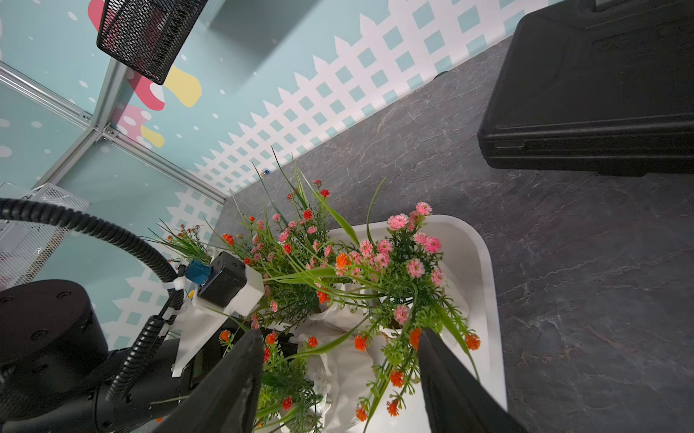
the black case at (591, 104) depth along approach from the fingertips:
16.7 centimetres
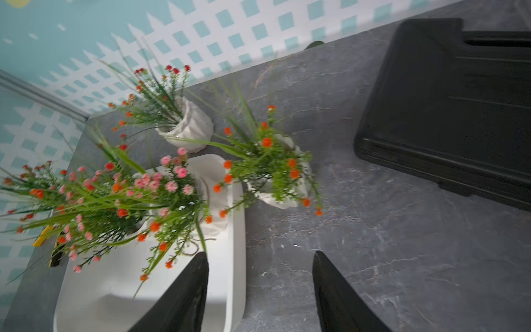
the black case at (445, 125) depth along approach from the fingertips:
13.2 centimetres
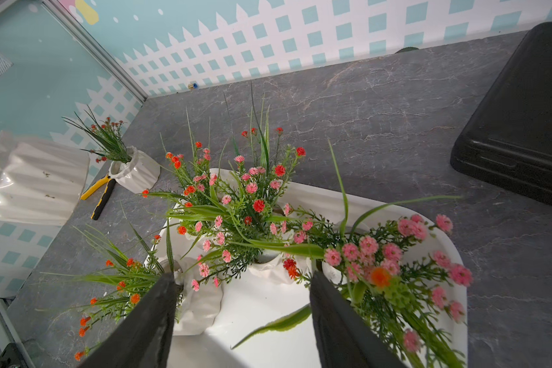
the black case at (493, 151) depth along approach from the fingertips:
14.3 centimetres
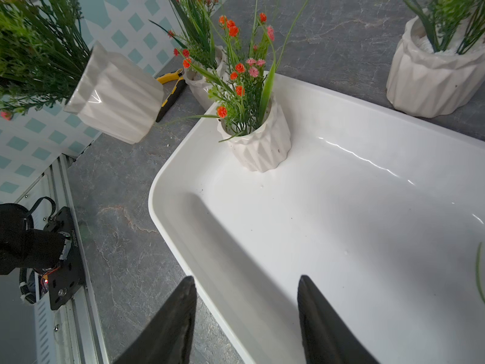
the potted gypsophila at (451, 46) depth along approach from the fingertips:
18.5 centimetres
